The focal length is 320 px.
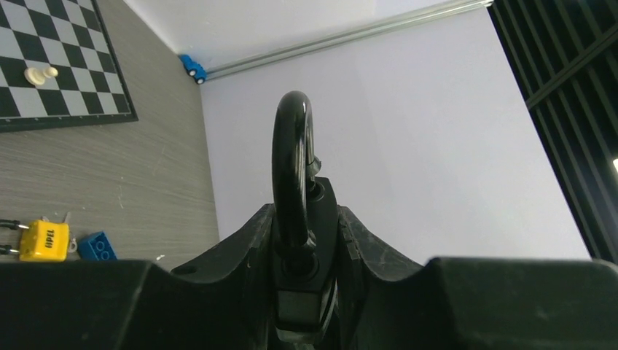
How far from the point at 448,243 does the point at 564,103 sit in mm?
978

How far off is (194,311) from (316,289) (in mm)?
57

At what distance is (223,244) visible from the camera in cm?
9.8

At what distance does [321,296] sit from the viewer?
0.334 feet

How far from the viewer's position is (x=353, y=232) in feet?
0.357

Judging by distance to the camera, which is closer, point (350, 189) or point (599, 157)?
point (350, 189)

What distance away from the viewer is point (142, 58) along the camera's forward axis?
69.6cm

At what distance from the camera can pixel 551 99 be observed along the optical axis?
4.476 feet

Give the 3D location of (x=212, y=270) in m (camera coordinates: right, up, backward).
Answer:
(-0.023, -0.023, -0.076)

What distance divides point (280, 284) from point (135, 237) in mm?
529

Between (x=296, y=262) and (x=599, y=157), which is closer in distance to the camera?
(x=296, y=262)

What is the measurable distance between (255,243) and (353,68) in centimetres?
95.4

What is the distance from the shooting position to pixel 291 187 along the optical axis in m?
0.085

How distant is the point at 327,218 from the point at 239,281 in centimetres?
5.1

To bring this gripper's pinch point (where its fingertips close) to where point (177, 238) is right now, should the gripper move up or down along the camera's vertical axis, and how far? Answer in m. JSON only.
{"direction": "down", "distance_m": 0.114}

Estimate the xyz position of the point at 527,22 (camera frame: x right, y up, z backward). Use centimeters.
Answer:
(95.4, 67.2, -136.1)

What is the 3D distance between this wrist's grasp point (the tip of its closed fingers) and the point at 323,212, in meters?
0.029

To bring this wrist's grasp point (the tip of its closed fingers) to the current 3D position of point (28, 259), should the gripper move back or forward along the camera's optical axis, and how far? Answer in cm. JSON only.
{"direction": "forward", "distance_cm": 19.0}

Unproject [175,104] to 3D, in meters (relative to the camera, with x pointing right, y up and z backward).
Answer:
(-0.342, 0.182, -0.800)

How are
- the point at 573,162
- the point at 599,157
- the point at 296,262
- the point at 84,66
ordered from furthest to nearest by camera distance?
the point at 573,162 → the point at 599,157 → the point at 84,66 → the point at 296,262

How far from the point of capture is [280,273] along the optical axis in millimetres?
104

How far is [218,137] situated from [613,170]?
1.508 m

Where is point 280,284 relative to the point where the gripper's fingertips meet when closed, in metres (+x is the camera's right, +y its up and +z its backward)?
(-0.006, -0.017, 0.047)

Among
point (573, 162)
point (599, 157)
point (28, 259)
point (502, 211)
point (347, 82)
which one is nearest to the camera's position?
point (28, 259)

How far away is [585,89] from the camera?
119.2 cm

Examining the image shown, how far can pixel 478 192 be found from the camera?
839mm

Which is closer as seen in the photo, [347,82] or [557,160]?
[347,82]
